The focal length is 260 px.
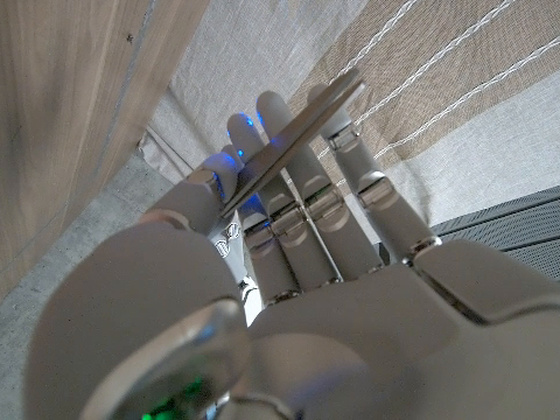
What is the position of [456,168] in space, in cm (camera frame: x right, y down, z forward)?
(45.9, -9.8, 65.6)

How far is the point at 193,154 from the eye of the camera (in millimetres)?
882

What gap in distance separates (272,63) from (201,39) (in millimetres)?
170

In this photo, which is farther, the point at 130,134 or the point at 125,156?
the point at 125,156

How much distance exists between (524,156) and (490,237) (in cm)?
99.9

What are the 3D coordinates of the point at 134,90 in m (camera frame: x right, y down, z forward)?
(-0.264, -0.200, 0.493)

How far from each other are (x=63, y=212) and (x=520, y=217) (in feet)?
6.152

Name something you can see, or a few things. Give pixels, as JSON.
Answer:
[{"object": "blade", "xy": [301, 128]}]

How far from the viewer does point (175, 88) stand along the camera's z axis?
2.371 ft

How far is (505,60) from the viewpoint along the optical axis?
478mm

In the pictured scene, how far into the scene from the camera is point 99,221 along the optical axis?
81.4 centimetres

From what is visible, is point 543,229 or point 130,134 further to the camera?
point 543,229

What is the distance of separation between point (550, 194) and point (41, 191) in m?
1.911

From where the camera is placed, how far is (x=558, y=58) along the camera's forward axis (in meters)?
0.455

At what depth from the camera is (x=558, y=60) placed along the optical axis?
0.456m

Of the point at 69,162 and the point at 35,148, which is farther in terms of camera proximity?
the point at 69,162

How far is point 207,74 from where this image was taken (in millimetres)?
669

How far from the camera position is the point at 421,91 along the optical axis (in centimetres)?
55.4
